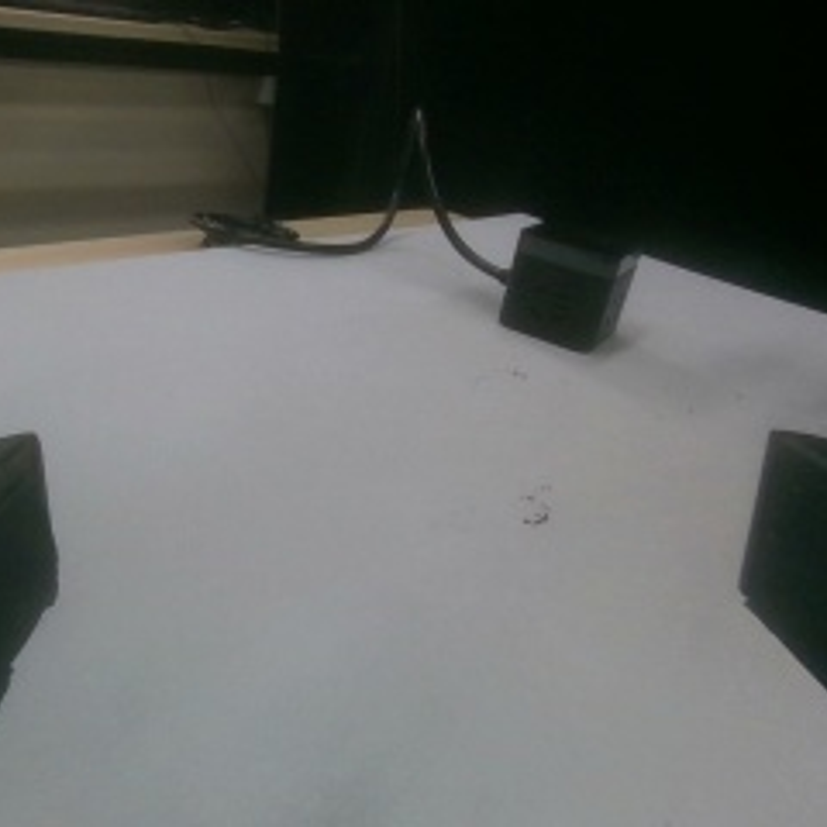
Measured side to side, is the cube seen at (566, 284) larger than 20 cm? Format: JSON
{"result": false}
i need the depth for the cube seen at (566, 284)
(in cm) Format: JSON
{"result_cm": 41.5}
